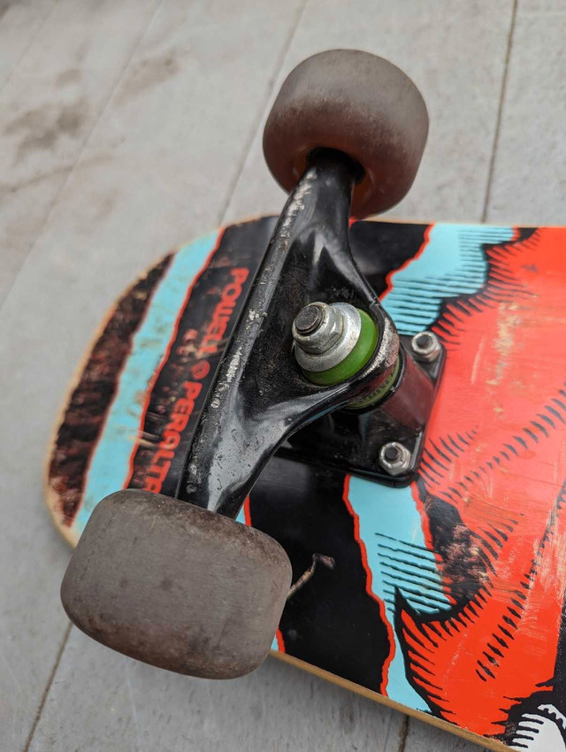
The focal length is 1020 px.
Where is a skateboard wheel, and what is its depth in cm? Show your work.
Pixel: (176, 586)
Opposite edges: (73, 554), (279, 617)
Size in the image = sqrt((279 - 73)**2 + (617 - 554)**2) = 215 px
Real size ~ 5.6 cm
Distance = focal length * real size / size in the image = 1020 * 5.6 / 215 = 26.6 cm
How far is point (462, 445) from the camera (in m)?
0.347
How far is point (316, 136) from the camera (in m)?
0.337
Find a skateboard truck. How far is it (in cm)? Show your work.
Pixel: (273, 391)
Opposite edges: (163, 665), (401, 72)
Size in the image = sqrt((401 - 163)**2 + (665 - 72)**2) = 639 px
Real size ~ 18.9 cm
Distance = focal length * real size / size in the image = 1020 * 18.9 / 639 = 30.2 cm
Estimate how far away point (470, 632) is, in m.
0.330
